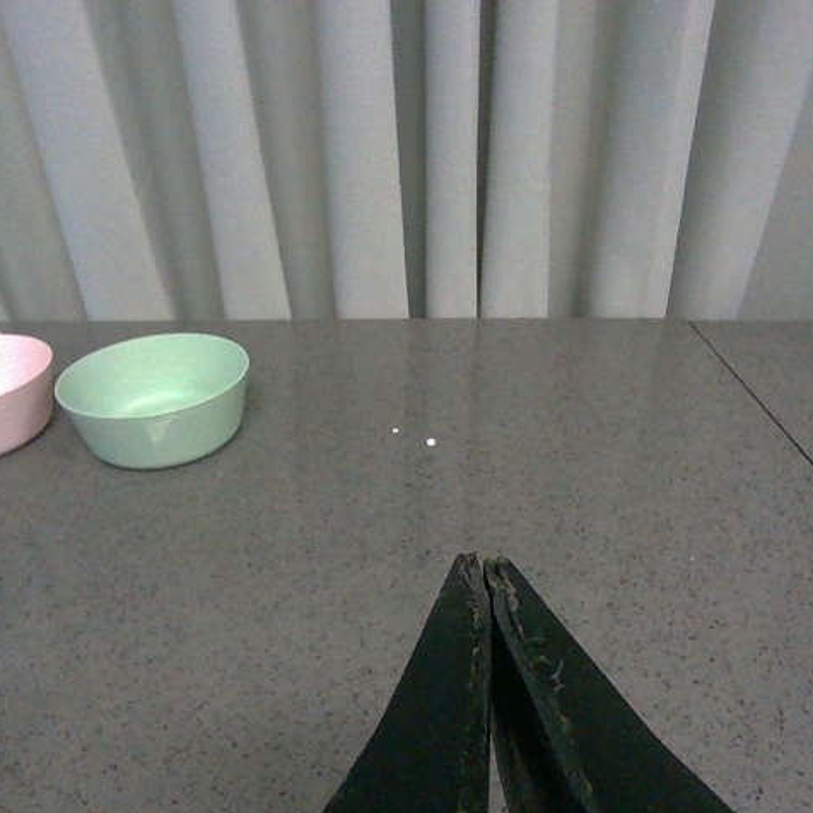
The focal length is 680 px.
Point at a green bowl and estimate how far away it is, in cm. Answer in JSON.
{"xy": [175, 383], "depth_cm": 49.6}
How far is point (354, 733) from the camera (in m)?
0.263
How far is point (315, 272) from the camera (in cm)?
63.9
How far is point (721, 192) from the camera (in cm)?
57.9
